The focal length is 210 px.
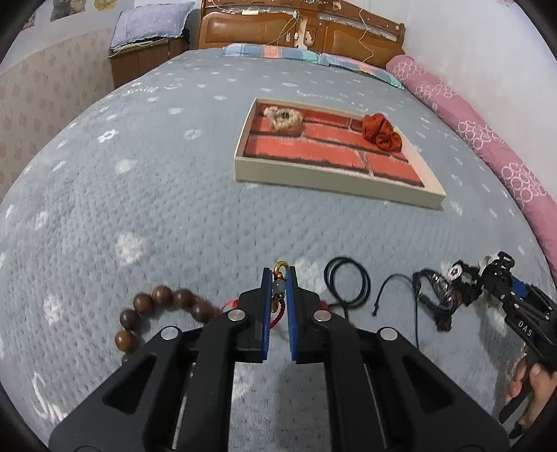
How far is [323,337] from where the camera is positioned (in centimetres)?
6.7

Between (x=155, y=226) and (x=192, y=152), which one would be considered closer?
(x=155, y=226)

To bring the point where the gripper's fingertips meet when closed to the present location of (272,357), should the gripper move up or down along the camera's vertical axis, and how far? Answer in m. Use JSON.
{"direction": "down", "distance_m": 0.074}

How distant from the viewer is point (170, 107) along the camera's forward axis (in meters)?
0.408

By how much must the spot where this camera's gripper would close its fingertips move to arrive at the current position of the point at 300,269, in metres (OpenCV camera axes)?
(0.022, 0.011, 0.073)

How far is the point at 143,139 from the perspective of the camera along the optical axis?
0.309m

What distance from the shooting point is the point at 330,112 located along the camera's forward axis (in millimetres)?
415

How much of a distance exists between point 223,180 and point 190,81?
1.849ft

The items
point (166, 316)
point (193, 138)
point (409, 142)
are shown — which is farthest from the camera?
point (409, 142)

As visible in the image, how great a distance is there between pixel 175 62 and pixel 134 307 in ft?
4.225

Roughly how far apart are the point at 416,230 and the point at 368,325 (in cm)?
16.3

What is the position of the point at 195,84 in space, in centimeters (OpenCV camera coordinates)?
(-26.6, -44.1, 55.0)

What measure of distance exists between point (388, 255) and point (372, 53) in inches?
74.61

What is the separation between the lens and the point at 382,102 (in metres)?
0.705

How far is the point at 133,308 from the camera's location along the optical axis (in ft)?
0.483

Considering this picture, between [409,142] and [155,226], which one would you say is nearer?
[155,226]

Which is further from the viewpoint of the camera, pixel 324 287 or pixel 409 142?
pixel 409 142

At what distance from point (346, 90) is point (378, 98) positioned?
161mm

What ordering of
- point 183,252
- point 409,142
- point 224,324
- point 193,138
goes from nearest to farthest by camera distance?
point 224,324 < point 183,252 < point 193,138 < point 409,142

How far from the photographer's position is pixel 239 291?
180mm

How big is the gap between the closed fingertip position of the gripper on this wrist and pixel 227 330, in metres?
0.068

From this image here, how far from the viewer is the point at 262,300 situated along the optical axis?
8.4cm

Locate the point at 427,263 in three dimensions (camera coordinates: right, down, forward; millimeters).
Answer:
(191, 54, 224)

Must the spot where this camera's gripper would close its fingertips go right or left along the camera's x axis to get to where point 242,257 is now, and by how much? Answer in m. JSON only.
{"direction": "left", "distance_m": 0.034}

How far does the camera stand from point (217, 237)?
0.211 metres

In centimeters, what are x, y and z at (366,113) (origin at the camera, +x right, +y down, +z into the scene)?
(25.9, -31.9, 54.1)

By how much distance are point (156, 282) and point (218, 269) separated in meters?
0.061
